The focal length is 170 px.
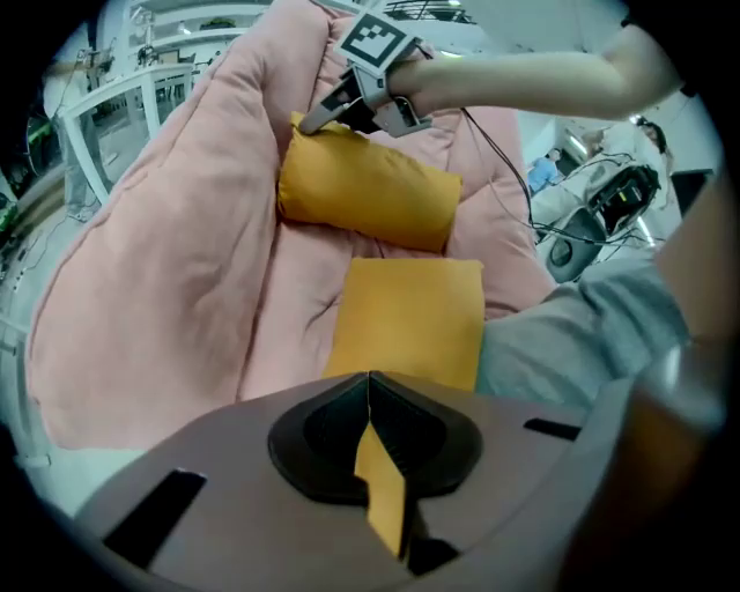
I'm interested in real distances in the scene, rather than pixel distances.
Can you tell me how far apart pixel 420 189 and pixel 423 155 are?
15.2 centimetres

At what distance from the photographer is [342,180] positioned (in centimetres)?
21.8

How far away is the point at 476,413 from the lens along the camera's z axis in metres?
0.05

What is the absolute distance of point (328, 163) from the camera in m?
0.20

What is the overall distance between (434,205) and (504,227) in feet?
0.52

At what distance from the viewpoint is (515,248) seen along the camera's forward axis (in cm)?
26.1

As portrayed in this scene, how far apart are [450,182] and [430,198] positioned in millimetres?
59

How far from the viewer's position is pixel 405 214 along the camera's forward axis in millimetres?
266

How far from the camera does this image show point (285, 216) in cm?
24.5

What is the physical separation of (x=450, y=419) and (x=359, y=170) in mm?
277

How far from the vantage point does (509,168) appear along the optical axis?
266mm

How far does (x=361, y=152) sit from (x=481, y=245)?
0.27m

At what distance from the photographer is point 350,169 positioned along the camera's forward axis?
0.21 m

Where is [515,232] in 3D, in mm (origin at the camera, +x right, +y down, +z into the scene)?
(278, -112, 264)

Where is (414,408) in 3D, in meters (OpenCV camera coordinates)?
(0.020, 0.051, 0.066)

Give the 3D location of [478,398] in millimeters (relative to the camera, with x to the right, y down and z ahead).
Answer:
(47, 46, 61)

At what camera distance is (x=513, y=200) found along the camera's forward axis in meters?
0.27
